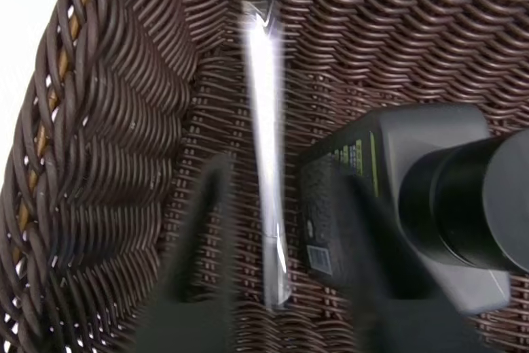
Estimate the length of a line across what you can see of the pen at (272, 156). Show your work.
Real size ≈ 14.7 cm
Edges: (258, 1), (286, 301)
Size in pixels = √((286 − 258)² + (301 − 1)²) = 301 px
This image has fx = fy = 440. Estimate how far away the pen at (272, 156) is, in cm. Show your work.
Distance from the camera = focal length × real size / size in pixels = 440 × 14.7 / 301 = 21.5 cm
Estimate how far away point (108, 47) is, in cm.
14.6
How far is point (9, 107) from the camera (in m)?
0.234
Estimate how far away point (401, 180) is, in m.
0.123
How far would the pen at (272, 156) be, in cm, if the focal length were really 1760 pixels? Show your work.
Distance from the camera = focal length × real size / size in pixels = 1760 × 14.7 / 301 = 86.0 cm
